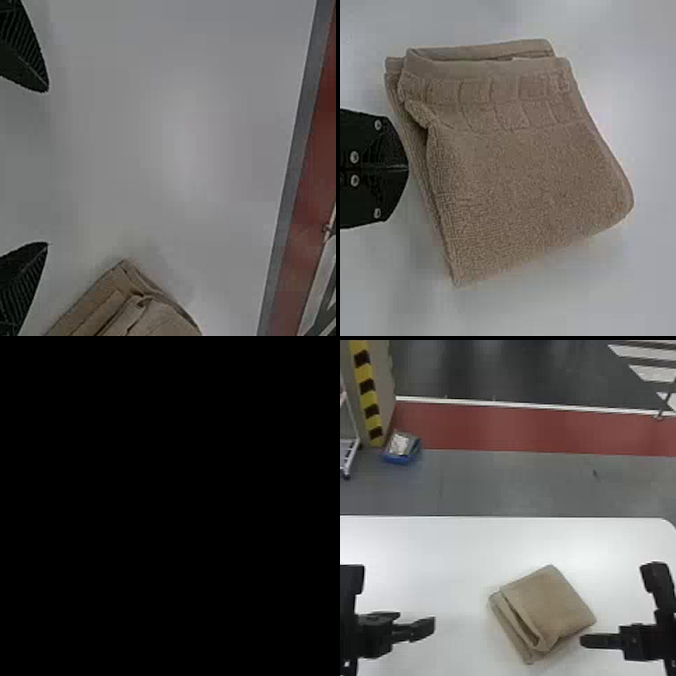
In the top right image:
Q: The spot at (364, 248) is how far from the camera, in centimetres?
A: About 22.1 centimetres.
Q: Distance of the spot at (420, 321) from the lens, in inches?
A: About 8.4 inches.
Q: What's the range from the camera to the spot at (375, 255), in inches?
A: About 8.7 inches.
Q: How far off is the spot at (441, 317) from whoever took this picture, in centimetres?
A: About 22.0 centimetres.
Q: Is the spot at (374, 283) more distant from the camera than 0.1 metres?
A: Yep.
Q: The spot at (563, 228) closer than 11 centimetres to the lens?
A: Nope.
